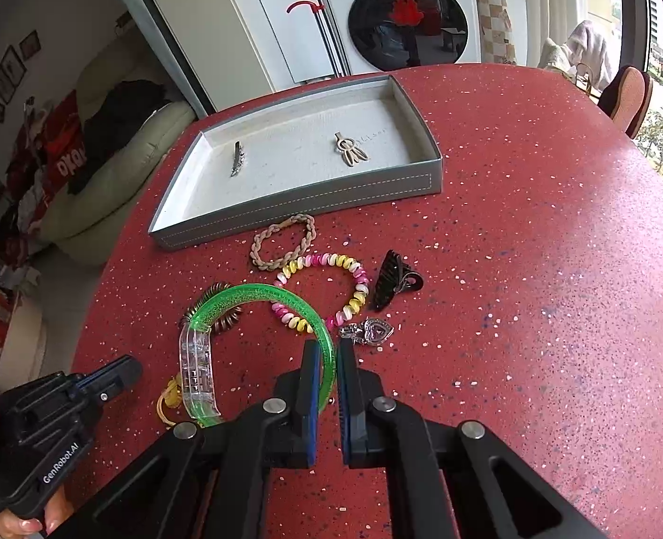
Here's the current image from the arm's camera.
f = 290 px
The photo places point [111, 262] at a depth of 33.0 cm.
The distance separating point [111, 262] and point [378, 114] is roughly 41.6 cm.
Point [238, 409] has a depth from the camera of 17.6 cm.
Seen from the camera, point [97, 215] lies at a depth of 90.7 cm.
In this image, the depth of point [389, 185] is roughly 22.3 cm.
Comparing point [544, 153] with point [271, 425], the object at greater depth is point [544, 153].
The scene depth at point [378, 114] is 31.9 cm.
Point [389, 185] and point [544, 153] sit about 18.7 cm from each other.
